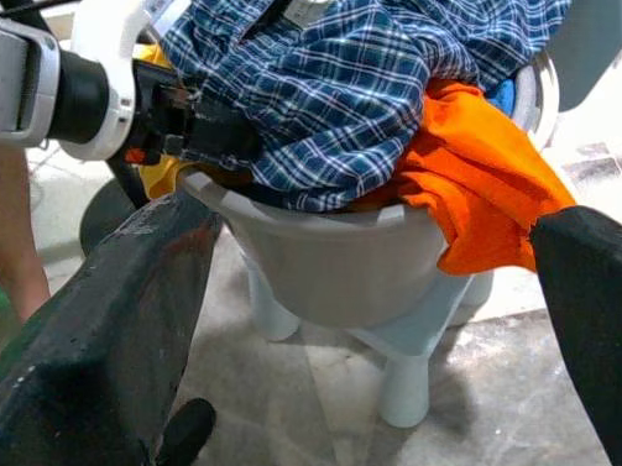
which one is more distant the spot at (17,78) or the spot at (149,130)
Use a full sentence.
Between the spot at (17,78) and the spot at (149,130), the object deeper in the scene is the spot at (149,130).
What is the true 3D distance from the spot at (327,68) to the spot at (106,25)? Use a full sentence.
The actual distance between the spot at (327,68) and the spot at (106,25) is close to 5.4 inches.
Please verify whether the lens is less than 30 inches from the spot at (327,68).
Yes
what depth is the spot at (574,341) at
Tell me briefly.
The spot at (574,341) is at a depth of 3.4 inches.
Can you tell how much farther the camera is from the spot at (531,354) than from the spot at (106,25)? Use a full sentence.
Compared with the spot at (106,25), the spot at (531,354) is farther from the lens by 22.4 inches.
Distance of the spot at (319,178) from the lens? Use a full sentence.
The camera sees the spot at (319,178) at a depth of 12.4 inches.
